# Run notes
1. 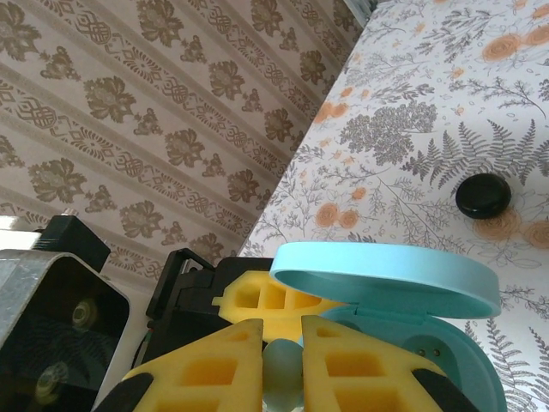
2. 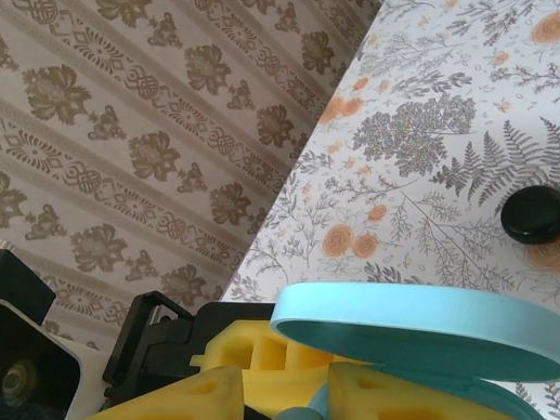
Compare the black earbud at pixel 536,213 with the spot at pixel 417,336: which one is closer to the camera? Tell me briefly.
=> Should be the spot at pixel 417,336.
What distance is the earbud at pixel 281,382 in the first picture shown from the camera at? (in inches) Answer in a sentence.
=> That's 3.1 inches.
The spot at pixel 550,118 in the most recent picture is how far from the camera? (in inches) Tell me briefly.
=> Around 14.7 inches.
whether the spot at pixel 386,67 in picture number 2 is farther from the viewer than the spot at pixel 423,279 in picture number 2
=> yes
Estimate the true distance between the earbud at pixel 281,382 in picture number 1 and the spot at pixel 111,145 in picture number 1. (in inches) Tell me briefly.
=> Roughly 20.4 inches in a straight line.
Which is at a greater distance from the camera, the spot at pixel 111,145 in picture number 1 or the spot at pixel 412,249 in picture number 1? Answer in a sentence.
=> The farther one is the spot at pixel 111,145 in picture number 1.
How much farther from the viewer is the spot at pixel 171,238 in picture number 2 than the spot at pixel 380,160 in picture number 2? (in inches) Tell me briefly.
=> by 4.3 inches
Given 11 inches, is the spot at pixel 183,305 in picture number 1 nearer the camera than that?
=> yes
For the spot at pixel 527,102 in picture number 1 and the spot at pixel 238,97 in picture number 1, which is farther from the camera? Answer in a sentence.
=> I think the spot at pixel 238,97 in picture number 1.
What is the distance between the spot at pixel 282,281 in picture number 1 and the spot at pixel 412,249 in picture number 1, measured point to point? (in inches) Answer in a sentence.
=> I get 1.8 inches.
